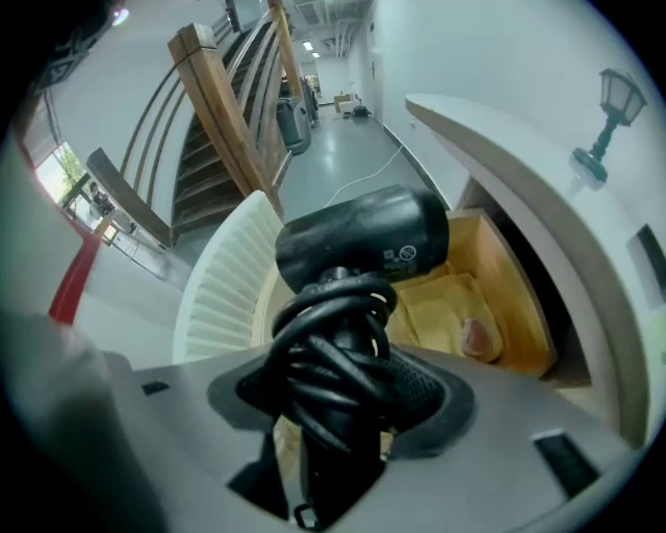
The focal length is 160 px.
Q1. Could you estimate how far the hair dryer near (364, 245) is from the camera? Tell me briefly.
A1. Close to 101 millimeters.

Q2. Could you estimate how far point (300, 232) is from the camera? Tell me briefly.
A2. Close to 109 millimeters.

Q3. Could you estimate how far point (272, 137) is from the camera? Tell me briefly.
A3. Close to 1170 millimeters.

Q4. Could you estimate how far point (438, 185) is from the camera? Tell me briefly.
A4. Close to 928 millimeters.

Q5. Could you estimate how far point (210, 183) is from the camera? Tell me briefly.
A5. Close to 1142 millimeters.

Q6. Could you estimate how far point (293, 151) is from the camera? Tell me briefly.
A6. Close to 1568 millimeters.

Q7. At what distance from the camera does point (318, 168) appear? Tell me briefly.
A7. Roughly 1421 millimeters from the viewpoint.

